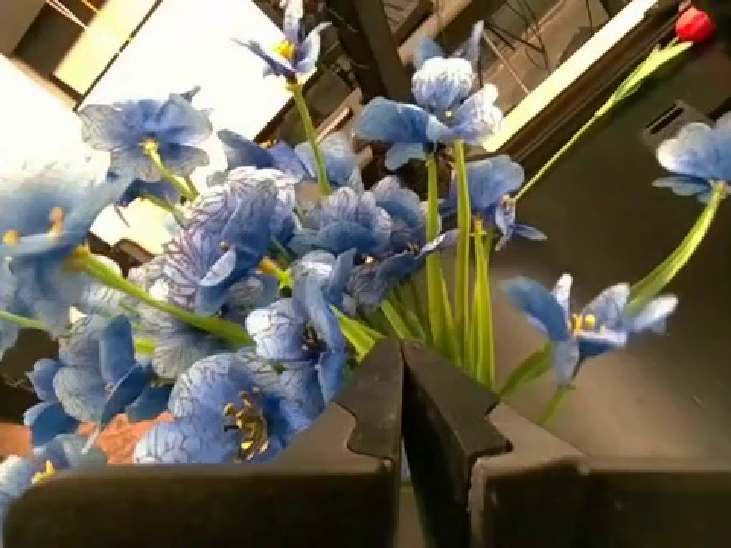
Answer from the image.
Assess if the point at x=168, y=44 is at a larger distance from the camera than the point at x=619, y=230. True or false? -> true
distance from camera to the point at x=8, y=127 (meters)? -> 2.81 metres
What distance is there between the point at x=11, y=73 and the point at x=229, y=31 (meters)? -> 1.34 metres
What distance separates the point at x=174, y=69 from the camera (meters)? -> 2.87 metres
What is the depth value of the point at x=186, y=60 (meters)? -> 2.85 metres
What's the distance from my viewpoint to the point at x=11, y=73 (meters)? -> 2.88 metres
